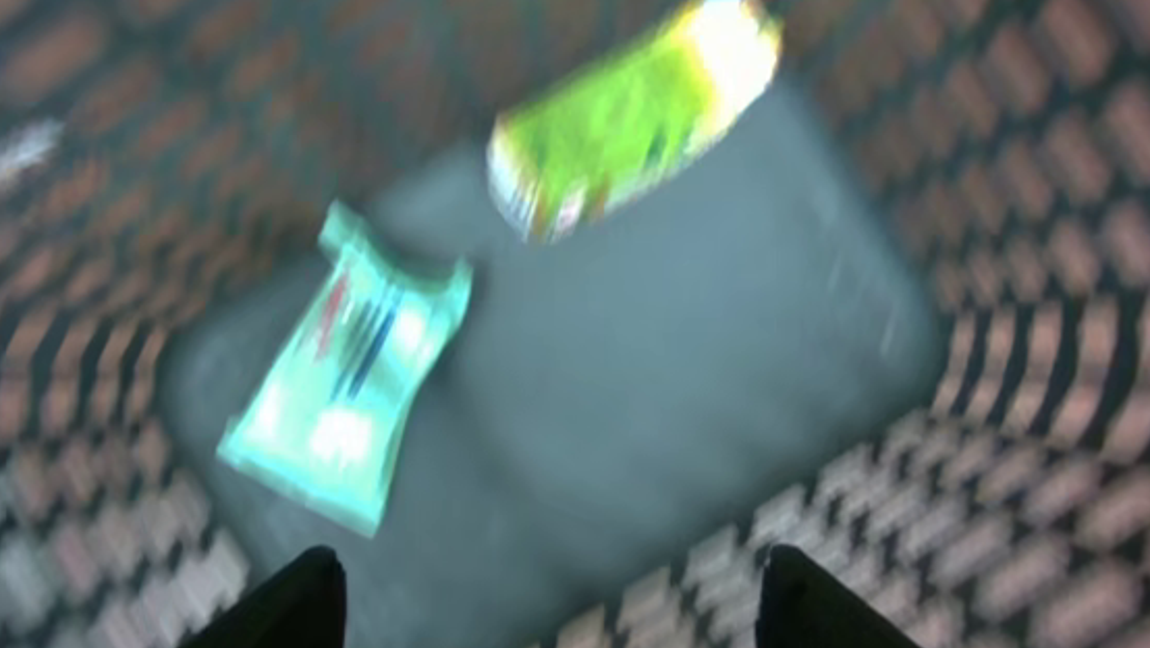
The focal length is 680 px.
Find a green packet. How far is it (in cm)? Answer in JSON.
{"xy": [318, 428], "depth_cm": 31.9}
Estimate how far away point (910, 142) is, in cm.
28.5
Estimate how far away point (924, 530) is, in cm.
24.3
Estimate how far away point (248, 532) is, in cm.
33.7
